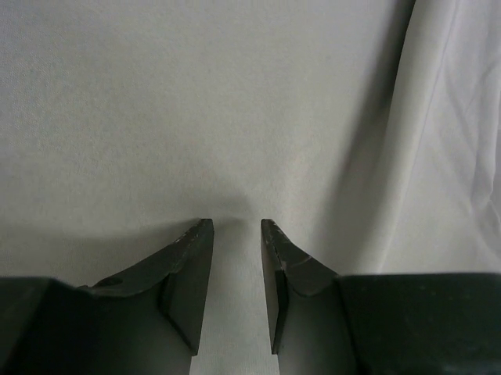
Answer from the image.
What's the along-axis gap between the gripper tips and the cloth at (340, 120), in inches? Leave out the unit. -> 3.0
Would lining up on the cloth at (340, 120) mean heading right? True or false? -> true
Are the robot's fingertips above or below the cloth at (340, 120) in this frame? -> below
